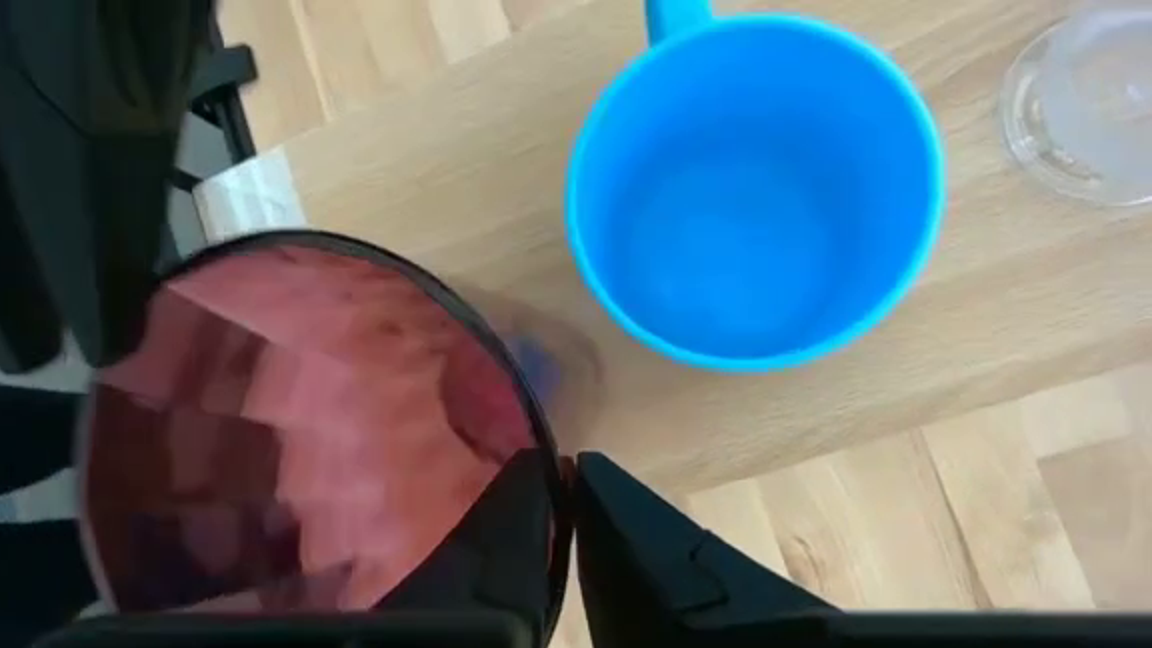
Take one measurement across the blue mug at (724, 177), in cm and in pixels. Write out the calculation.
True span ≈ 8.3 cm
Opposite edges: (590, 110), (919, 275)
Apparent span = √((919 − 590)² + (275 − 110)²) = 368 px
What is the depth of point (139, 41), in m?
0.09
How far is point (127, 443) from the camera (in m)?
0.12
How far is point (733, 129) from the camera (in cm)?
19.9
